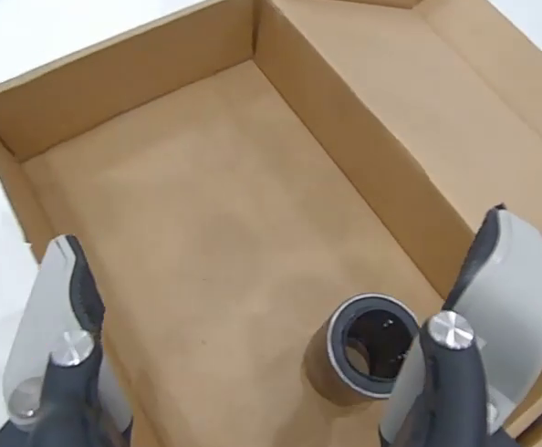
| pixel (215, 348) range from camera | 275 mm |
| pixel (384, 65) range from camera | 322 mm |
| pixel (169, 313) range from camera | 282 mm |
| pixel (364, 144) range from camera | 296 mm |
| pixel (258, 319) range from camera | 284 mm |
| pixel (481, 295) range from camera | 90 mm |
